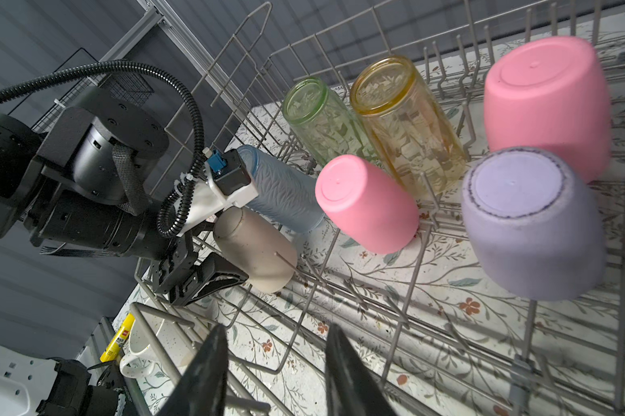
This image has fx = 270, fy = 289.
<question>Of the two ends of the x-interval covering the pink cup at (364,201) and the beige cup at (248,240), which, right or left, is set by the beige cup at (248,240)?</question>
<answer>left</answer>
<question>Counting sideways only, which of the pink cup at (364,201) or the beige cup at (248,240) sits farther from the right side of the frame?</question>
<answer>the beige cup</answer>
